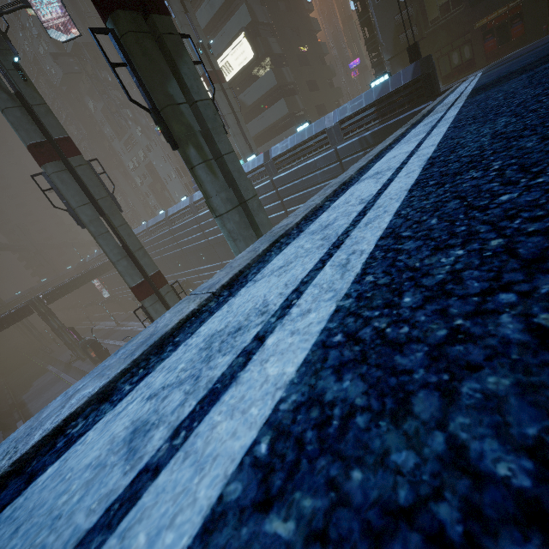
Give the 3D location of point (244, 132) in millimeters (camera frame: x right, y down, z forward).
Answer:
(-2840, -13625, 26344)

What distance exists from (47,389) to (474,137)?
58555mm

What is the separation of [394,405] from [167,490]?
47cm

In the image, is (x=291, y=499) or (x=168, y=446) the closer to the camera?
(x=291, y=499)

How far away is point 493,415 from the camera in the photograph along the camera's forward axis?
40cm

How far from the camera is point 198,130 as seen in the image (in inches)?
359

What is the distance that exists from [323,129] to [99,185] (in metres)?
14.9

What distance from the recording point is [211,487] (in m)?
0.51

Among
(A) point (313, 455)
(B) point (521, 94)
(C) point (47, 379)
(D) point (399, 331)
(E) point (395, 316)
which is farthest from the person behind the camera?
(C) point (47, 379)

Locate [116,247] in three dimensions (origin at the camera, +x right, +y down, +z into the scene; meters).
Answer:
(-9.69, -1.65, 16.81)

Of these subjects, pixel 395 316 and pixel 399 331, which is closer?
pixel 399 331

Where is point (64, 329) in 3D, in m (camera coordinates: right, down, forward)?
(-32.23, 8.50, 42.19)

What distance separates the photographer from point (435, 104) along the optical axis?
24.3 ft

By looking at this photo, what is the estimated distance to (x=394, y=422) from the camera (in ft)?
1.51

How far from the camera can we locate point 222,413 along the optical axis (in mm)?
669

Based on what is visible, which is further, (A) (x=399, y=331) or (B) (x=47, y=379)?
(B) (x=47, y=379)

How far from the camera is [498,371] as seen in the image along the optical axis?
1.50 feet

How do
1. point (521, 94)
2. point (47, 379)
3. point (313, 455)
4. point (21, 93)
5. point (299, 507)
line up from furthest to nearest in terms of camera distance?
point (47, 379)
point (21, 93)
point (521, 94)
point (313, 455)
point (299, 507)

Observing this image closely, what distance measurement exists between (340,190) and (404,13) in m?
28.2

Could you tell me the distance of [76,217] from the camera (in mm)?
15727

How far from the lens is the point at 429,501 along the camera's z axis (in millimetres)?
353

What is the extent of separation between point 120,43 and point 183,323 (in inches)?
403

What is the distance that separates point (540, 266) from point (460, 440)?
475 mm
